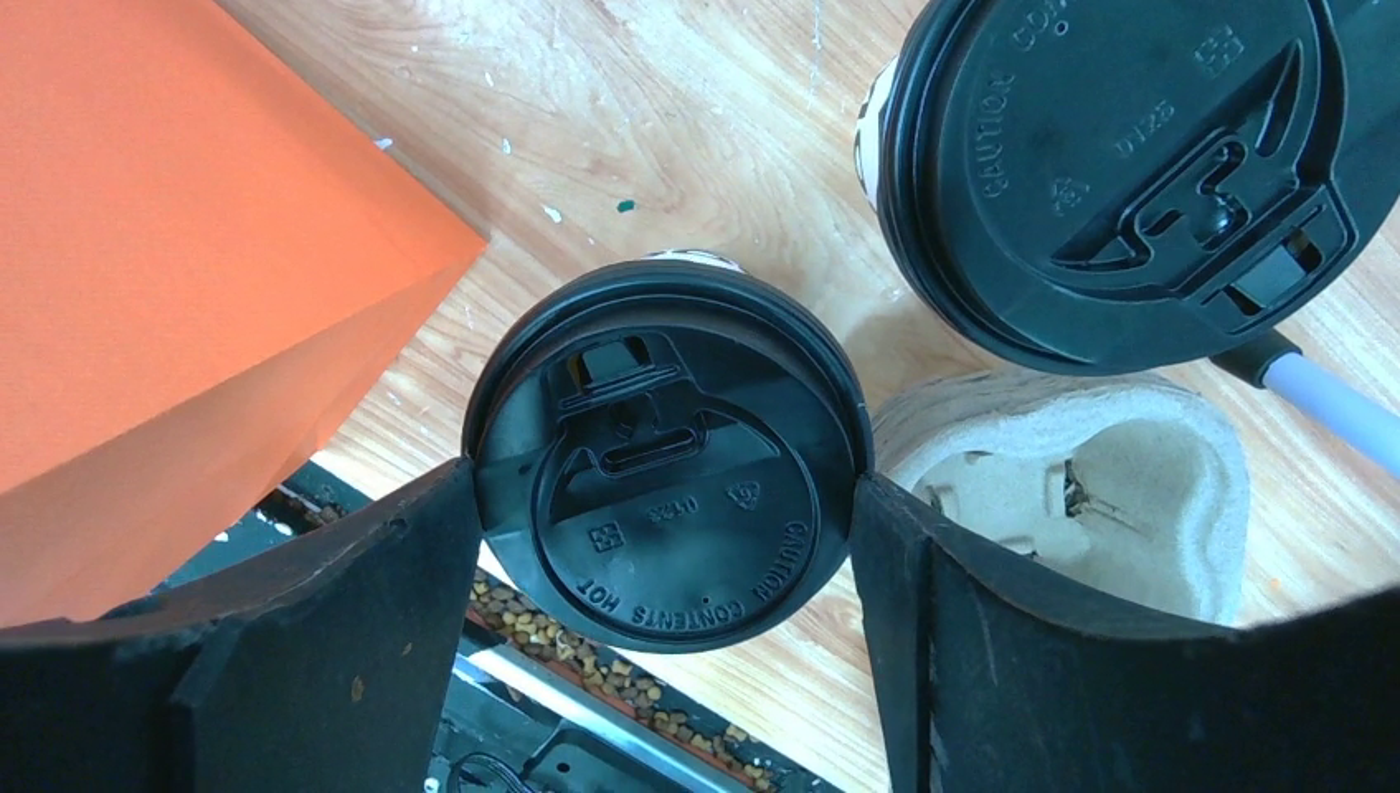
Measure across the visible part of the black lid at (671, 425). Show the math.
True size: about 8.2 cm
Edge pixels: (613, 642), (714, 268)
Size in pixels = sqrt((714 - 613)^2 + (642 - 268)^2) = 387 px
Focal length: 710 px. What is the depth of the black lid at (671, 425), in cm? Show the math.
Depth = focal length * true size / size in pixels = 710 * 8.2 / 387 = 15.0 cm
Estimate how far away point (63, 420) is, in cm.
9.1
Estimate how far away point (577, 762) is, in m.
0.32
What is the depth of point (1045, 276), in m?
0.13
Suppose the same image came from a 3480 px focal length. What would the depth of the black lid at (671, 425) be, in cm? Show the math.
Depth = focal length * true size / size in pixels = 3480 * 8.2 / 387 = 73.7 cm
